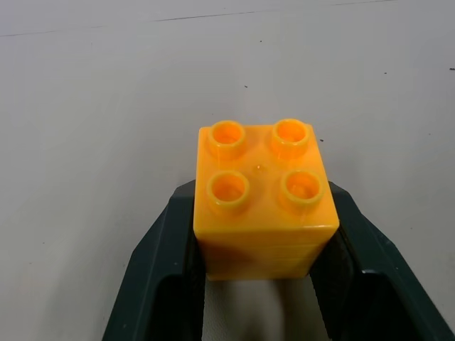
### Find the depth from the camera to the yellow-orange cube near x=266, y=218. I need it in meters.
About 0.063 meters.

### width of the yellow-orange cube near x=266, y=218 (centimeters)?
Around 3.2 centimeters across.

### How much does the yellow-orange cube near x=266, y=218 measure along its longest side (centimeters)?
around 4.6 centimeters

